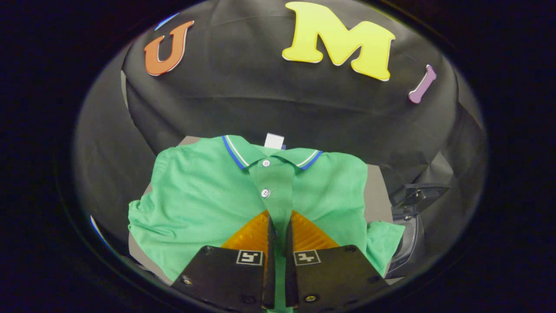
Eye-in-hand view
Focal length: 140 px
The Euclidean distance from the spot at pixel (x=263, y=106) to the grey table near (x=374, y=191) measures 18.1 in.
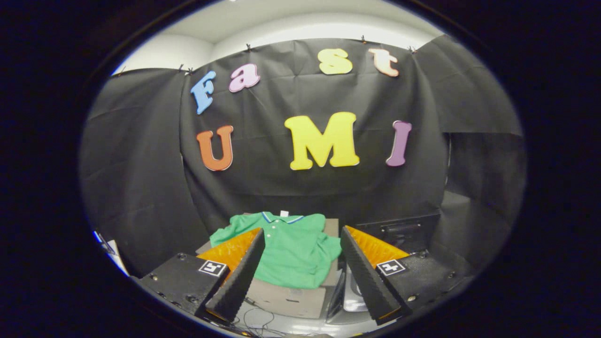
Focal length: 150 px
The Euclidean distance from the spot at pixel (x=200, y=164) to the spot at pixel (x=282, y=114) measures 26.4 in.
